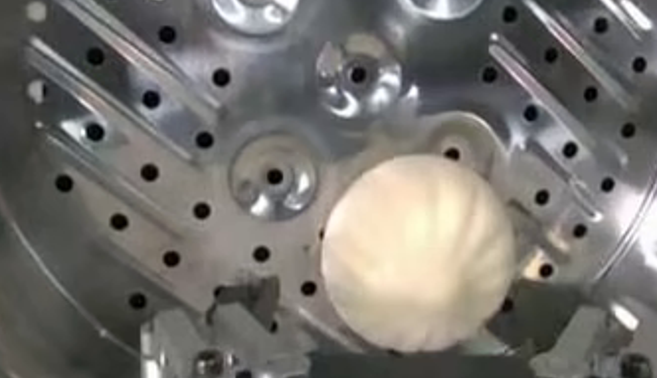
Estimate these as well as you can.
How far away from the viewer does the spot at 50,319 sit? From the viewpoint of this photo, the spot at 50,319 is 0.236 metres away.
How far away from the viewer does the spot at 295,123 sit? From the viewpoint of this photo, the spot at 295,123 is 0.254 metres away.
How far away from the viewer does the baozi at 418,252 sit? From the viewpoint of this photo, the baozi at 418,252 is 0.235 metres away.
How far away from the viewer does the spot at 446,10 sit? From the viewpoint of this photo, the spot at 446,10 is 0.249 metres away.
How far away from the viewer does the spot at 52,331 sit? From the viewpoint of this photo, the spot at 52,331 is 0.233 metres away.
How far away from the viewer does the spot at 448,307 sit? From the viewpoint of this photo, the spot at 448,307 is 0.240 metres away.
